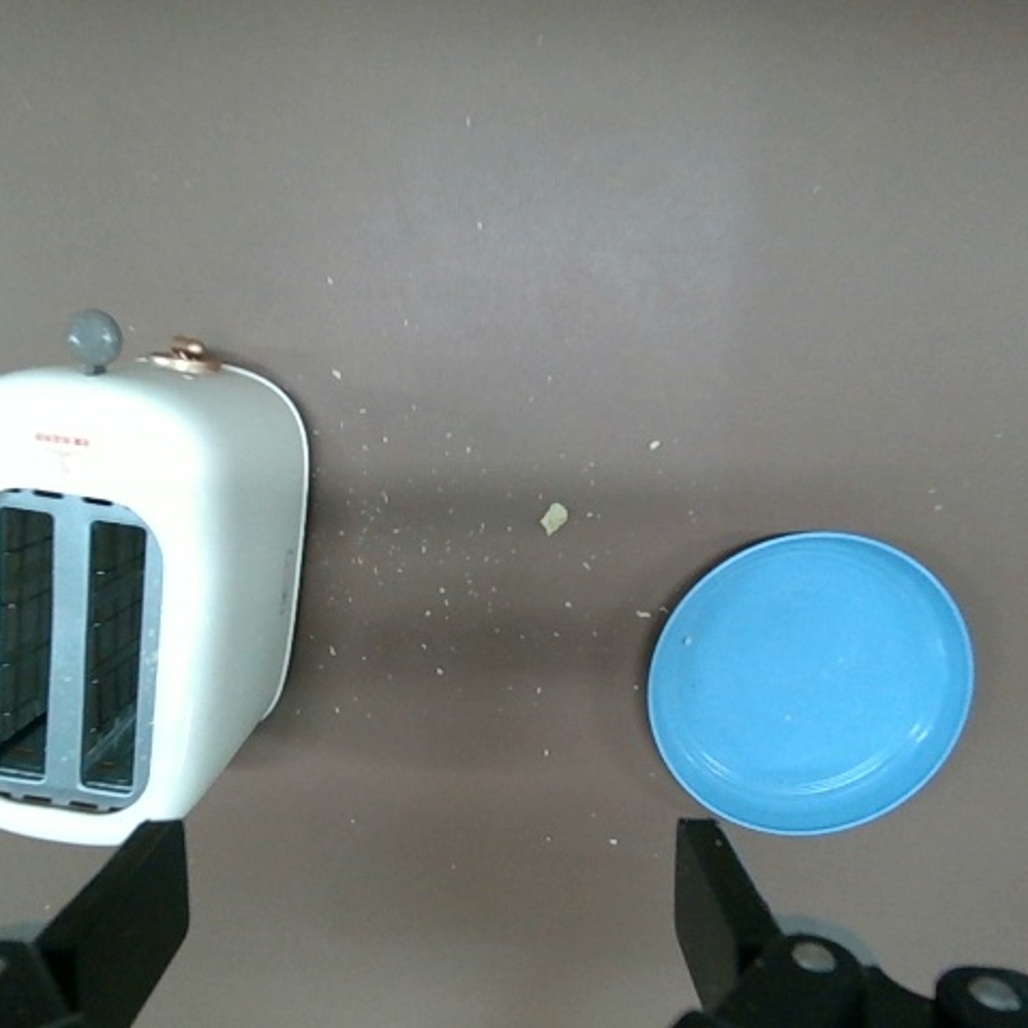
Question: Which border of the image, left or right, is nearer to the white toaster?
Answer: left

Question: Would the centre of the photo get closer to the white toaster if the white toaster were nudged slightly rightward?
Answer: yes

